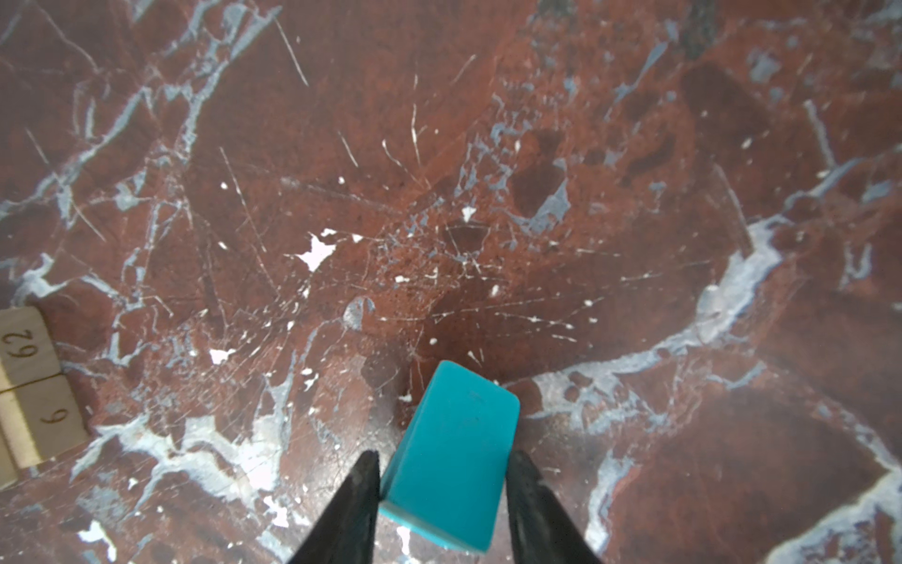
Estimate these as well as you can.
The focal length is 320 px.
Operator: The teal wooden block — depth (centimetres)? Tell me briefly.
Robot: Estimated at 8.4 cm.
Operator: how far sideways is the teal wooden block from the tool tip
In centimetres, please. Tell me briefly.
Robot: Best guess: 0.2 cm right.
